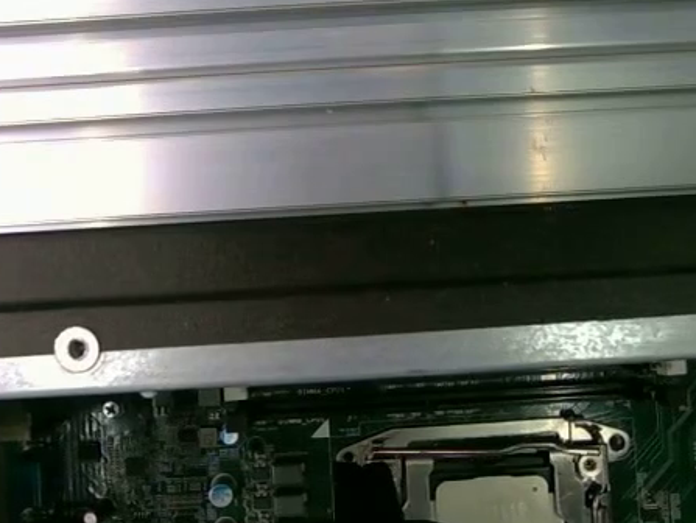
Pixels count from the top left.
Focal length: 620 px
Give the depth of point (262, 186) relative to the camera. Answer in inches.
9.6
What's the 3D distance the cpu at (488, 501) to point (84, 8)? Answer in inches.
9.4
Given point (212, 273) and point (539, 511), return the one closer to the camera.
point (212, 273)
